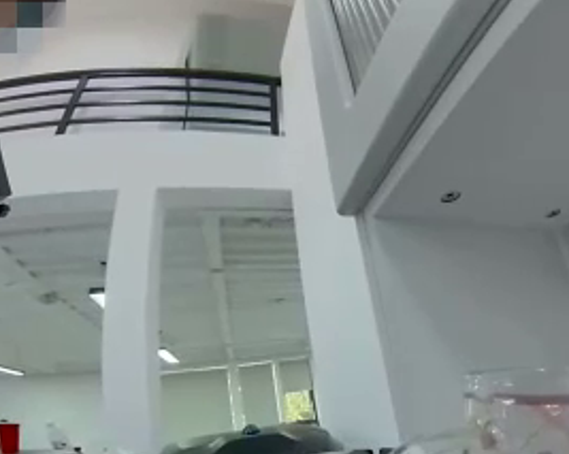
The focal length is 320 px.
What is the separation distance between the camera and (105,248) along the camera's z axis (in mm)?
2686

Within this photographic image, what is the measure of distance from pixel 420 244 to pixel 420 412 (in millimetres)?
123

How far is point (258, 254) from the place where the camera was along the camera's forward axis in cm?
287.9

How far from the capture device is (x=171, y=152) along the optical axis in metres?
2.02

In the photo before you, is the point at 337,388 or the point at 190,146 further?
the point at 190,146

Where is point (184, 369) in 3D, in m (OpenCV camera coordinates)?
(-1.741, 2.259, 5.074)

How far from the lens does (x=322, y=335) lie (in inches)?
51.41

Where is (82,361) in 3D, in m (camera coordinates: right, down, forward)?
(-3.665, 2.132, 5.197)

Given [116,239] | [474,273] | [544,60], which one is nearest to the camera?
[544,60]

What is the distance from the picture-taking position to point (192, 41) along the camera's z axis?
11.092 ft

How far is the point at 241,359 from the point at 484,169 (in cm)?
551.4

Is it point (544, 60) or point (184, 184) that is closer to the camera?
point (544, 60)

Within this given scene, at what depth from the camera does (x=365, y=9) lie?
248mm

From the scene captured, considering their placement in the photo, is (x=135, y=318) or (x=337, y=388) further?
(x=135, y=318)

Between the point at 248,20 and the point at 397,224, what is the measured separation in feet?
12.84

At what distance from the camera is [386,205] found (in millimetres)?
223

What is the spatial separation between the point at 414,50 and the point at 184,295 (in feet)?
11.71

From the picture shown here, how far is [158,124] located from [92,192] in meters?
0.88

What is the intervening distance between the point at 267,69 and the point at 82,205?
2113mm

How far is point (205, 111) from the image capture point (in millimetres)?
2550

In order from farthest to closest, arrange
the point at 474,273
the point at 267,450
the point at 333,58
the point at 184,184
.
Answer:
the point at 184,184
the point at 267,450
the point at 333,58
the point at 474,273

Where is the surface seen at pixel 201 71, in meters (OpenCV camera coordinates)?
(-0.724, -1.299, 2.745)

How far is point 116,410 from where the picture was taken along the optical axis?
1.27 metres
